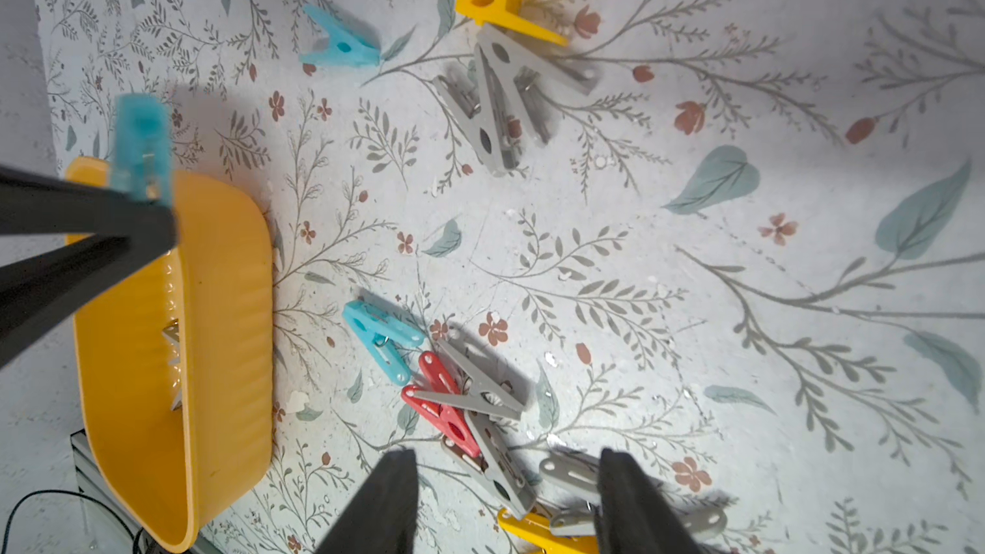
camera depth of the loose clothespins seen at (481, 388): 8.5 inches.
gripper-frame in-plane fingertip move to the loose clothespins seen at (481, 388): Left by 0.5 inches and down by 2.9 inches.
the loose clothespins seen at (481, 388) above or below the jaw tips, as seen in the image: Above.
